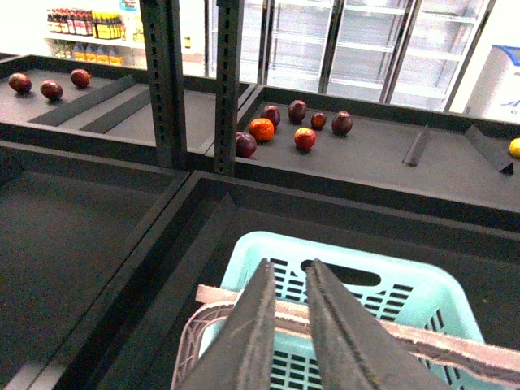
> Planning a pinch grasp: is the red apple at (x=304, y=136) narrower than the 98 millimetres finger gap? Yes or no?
yes
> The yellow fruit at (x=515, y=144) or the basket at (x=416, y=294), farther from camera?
the yellow fruit
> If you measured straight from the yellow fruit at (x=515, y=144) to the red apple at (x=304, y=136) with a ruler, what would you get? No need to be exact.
817 millimetres
